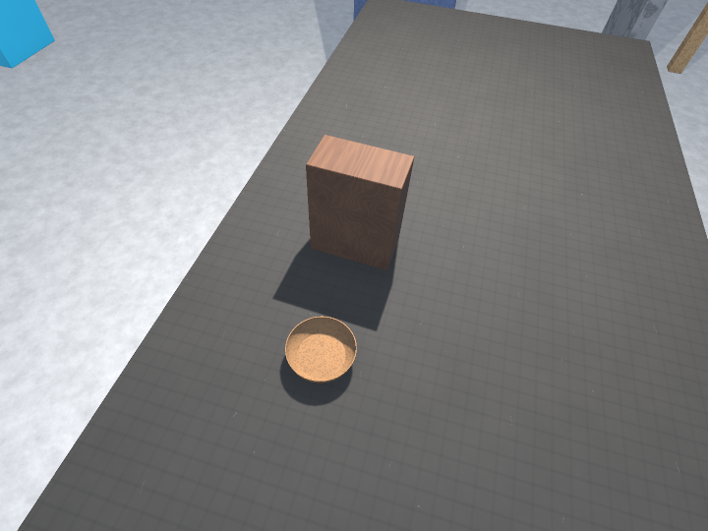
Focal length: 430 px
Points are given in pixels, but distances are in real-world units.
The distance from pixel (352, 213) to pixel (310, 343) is 19 cm.
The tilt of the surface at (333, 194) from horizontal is 90 deg.
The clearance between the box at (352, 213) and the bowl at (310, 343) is 12 cm.
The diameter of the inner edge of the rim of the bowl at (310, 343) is 9 cm.
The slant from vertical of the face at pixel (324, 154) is 90 deg.
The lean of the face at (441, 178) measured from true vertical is 90 deg.
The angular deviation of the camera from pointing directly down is 37 deg.
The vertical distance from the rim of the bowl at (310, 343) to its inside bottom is 2 cm.
